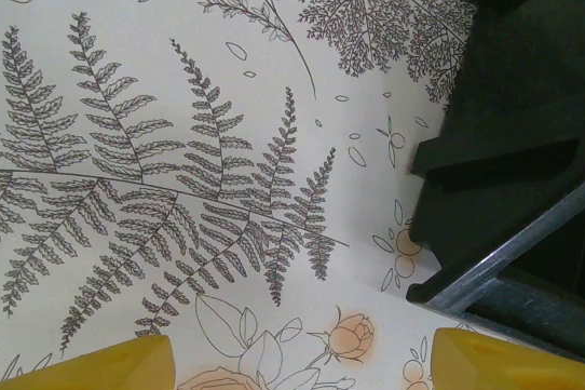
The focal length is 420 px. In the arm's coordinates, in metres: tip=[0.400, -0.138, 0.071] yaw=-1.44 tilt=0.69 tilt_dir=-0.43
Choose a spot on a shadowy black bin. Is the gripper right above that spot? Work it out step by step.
Shadowy black bin: pixel (525, 214)
Where the gripper would land: (236, 317)
Offset right in the picture ≈ 0.063 m
Offset up in the picture ≈ 0.031 m
Picture right, in the arm's axes = (cos(yaw), sin(yaw)) = (cos(-1.44), sin(-1.44)) = (0.130, -0.991)
Picture up, in the arm's axes = (-sin(yaw), cos(yaw)) = (0.991, 0.130)
Move = offset right * picture right + offset up * picture up = 0.063 * (0.130, -0.991) + 0.031 * (0.991, 0.130) = (0.039, -0.058) m
Goal = tip + move = (0.400, -0.138) + (0.039, -0.058) = (0.439, -0.196) m
Distance to move = sqrt(0.039^2 + (-0.058)^2) = 0.070 m
Lined up (within 0.02 m)? 0.070 >= 0.02, so no
